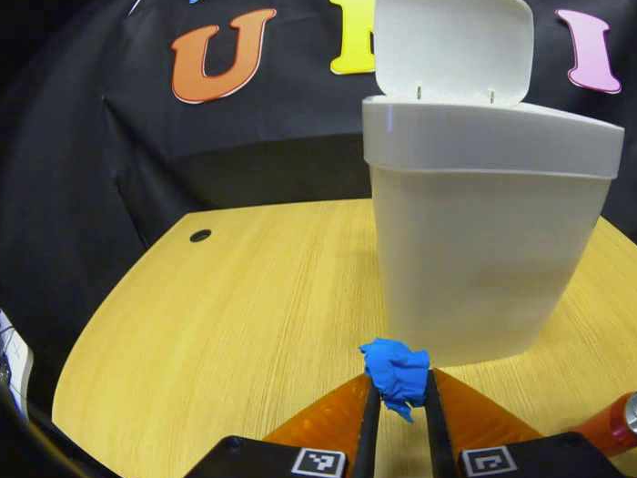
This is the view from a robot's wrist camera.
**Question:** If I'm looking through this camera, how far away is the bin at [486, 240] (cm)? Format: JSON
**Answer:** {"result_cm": 16.0}

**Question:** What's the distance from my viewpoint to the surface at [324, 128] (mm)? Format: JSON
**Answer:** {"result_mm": 610}

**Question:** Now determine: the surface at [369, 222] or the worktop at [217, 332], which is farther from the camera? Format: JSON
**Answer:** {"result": "surface at [369, 222]"}

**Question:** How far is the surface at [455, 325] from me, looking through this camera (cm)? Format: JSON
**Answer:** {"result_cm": 21.4}

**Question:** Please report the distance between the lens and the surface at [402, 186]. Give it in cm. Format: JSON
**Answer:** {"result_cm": 15.4}

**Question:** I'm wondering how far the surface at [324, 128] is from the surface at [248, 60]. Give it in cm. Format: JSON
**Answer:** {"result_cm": 28.2}

